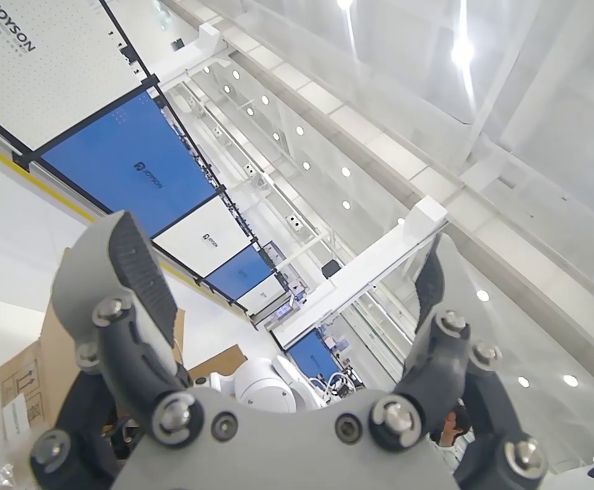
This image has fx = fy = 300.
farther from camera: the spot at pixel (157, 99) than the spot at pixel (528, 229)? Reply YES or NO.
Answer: NO
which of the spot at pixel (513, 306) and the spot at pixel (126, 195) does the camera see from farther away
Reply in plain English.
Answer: The spot at pixel (513, 306).
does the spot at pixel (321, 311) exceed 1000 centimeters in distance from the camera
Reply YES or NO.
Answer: NO
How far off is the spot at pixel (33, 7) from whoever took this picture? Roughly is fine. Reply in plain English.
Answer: It's about 137 centimeters away.
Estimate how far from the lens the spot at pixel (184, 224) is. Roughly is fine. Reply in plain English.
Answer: Close to 321 centimeters.
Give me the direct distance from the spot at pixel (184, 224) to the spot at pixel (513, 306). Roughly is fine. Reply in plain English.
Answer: 559 centimeters or so.
